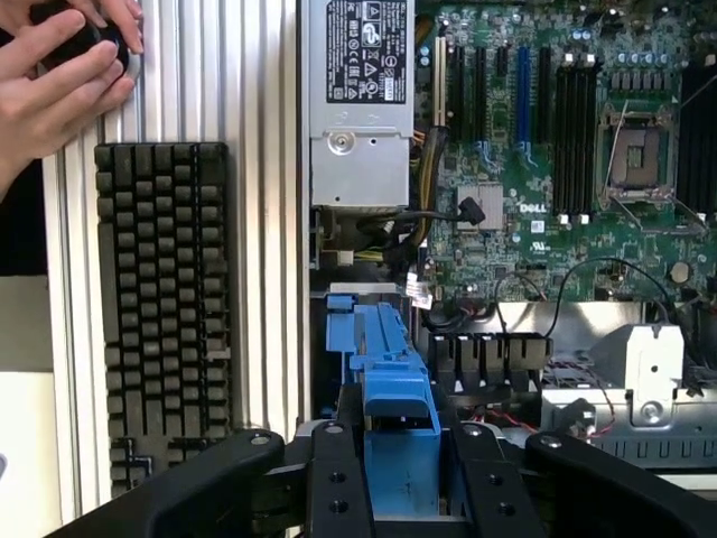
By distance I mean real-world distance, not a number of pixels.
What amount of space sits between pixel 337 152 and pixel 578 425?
0.256 metres

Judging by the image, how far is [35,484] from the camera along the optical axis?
0.565 m

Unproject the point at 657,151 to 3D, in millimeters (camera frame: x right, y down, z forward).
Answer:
(295, -120, 431)

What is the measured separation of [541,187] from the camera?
17.10 inches

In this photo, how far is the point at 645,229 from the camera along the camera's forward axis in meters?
0.441

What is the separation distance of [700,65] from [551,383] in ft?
1.126

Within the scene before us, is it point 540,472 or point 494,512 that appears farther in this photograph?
point 540,472

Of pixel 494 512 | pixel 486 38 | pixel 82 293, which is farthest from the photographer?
pixel 82 293

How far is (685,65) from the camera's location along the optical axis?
418 mm

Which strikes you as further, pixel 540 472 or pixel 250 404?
pixel 250 404

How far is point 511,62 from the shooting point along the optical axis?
0.423 meters

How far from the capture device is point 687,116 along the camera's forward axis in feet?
1.405

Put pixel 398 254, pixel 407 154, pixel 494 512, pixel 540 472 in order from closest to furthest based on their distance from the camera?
pixel 494 512 < pixel 540 472 < pixel 407 154 < pixel 398 254

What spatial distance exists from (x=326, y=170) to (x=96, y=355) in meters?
0.339

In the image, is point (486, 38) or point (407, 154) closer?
point (407, 154)

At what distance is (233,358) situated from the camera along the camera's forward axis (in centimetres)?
45.2

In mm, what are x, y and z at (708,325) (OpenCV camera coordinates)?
(358, 53, 445)

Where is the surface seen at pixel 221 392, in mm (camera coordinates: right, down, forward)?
(-132, 115, 425)

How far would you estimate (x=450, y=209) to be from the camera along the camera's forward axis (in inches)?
17.04

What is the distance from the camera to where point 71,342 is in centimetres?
45.8

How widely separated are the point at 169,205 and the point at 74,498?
334 mm

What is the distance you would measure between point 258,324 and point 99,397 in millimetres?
183

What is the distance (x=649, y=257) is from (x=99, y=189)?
54.4cm
